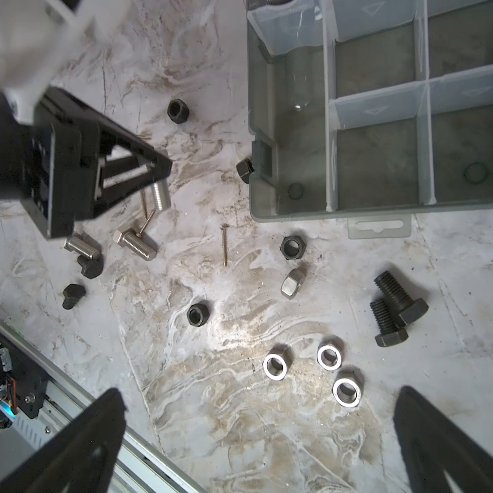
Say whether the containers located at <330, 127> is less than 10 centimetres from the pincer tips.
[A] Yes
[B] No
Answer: B
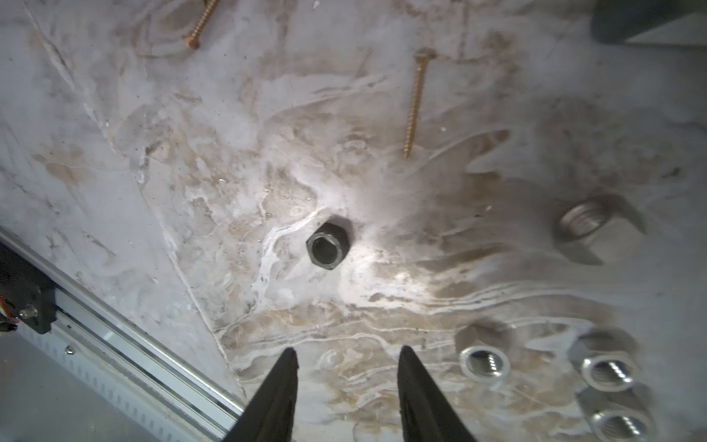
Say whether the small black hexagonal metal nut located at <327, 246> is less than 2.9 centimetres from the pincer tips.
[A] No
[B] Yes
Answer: A
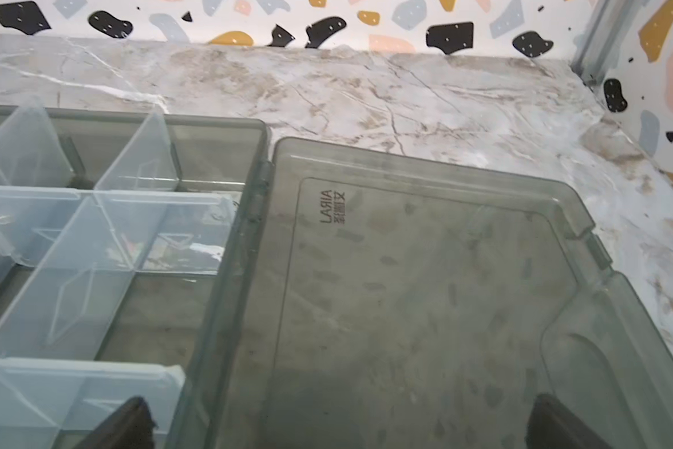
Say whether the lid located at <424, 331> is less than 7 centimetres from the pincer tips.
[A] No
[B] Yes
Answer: A
